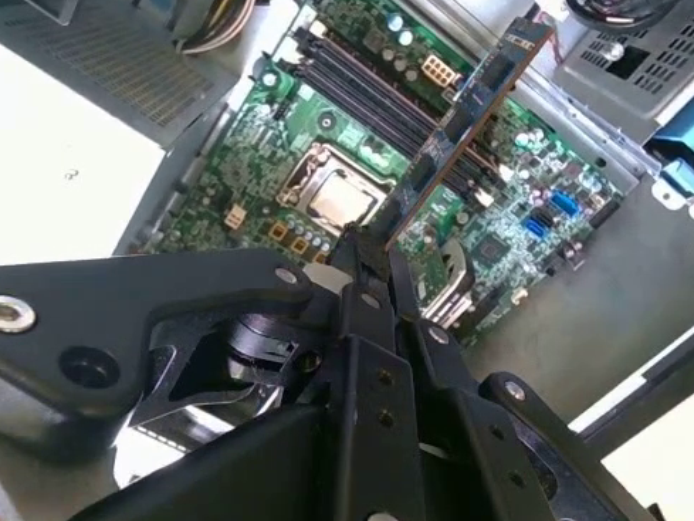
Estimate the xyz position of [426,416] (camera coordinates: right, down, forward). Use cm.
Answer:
(1.4, 2.8, 10.0)

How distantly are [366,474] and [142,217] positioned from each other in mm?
254

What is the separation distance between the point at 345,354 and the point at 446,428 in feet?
0.069

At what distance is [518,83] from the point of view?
1.186 feet

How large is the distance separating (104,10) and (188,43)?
0.046 metres

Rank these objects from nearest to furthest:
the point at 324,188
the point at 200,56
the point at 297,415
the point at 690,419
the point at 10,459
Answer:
the point at 10,459
the point at 297,415
the point at 690,419
the point at 200,56
the point at 324,188

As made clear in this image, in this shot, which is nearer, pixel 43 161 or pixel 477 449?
pixel 477 449

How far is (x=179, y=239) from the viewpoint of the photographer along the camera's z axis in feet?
1.345

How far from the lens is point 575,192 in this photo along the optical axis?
15.05 inches

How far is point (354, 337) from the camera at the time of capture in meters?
0.100

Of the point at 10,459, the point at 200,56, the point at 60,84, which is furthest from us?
the point at 200,56

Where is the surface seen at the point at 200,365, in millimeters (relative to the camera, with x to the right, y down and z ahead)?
(-27, 19, 102)

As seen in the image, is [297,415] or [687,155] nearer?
[297,415]

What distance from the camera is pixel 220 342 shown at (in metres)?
0.105

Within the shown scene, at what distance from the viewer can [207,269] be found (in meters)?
0.097

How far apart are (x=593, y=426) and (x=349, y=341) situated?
0.231m

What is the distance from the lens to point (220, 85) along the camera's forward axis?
330 millimetres

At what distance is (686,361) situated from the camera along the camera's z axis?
10.13 inches

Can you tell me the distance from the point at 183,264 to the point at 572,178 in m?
0.337

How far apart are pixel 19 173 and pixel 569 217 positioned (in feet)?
1.084

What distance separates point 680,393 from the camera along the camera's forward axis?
26.3cm

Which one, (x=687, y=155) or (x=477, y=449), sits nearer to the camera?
(x=477, y=449)

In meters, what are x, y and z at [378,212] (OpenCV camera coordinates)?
(0.009, -0.014, 0.170)
